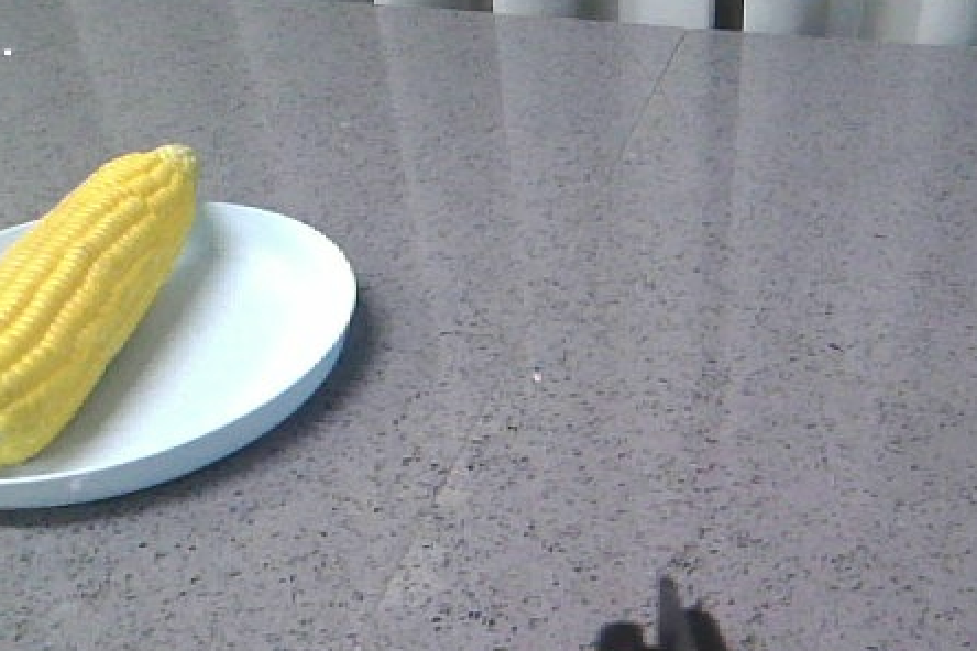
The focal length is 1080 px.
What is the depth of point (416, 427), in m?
0.39
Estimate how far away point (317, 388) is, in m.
0.40
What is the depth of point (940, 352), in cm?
42.2
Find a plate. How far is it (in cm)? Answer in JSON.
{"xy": [240, 337], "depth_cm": 42.5}
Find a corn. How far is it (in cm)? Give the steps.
Pixel: (40, 326)
Endpoints: (11, 248), (115, 353)
Size in pixels = sqrt((115 - 11)**2 + (353 - 248)**2) = 148 px
Real size ~ 5.0 cm
Distance = focal length * real size / size in pixels = 1080 * 5.0 / 148 = 36.5 cm
